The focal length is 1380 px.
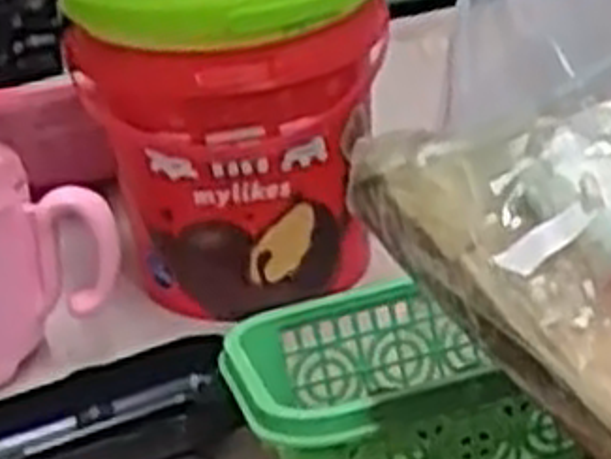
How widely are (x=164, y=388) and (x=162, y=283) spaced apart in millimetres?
79

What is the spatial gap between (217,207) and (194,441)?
10.6 centimetres

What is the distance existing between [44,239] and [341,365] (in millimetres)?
132

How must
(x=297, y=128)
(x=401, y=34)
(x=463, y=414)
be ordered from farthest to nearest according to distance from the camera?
(x=401, y=34), (x=297, y=128), (x=463, y=414)

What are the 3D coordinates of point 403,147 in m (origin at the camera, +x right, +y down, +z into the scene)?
(0.028, -0.024, 0.399)

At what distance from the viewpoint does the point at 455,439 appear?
0.435 m

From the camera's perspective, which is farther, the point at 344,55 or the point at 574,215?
the point at 344,55

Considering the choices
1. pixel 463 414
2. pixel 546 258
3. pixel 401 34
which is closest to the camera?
pixel 546 258

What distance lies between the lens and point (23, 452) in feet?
1.689

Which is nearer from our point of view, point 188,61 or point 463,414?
point 463,414

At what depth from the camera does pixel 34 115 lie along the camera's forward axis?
0.681m

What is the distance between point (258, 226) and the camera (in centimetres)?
57.2

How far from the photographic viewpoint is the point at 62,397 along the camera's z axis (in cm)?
51.8

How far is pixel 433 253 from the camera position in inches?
14.18

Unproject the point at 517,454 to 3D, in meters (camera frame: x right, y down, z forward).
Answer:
(0.070, 0.074, 0.449)

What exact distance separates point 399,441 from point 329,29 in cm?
18.2

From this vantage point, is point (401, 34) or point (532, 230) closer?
point (532, 230)

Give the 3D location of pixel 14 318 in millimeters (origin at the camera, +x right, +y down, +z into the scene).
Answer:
(-120, 37, 565)

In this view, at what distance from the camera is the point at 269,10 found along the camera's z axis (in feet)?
1.733

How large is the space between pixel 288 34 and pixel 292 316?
0.367 ft

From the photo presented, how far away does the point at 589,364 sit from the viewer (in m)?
0.294

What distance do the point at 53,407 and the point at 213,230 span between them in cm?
10.4

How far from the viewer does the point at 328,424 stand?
1.366 ft
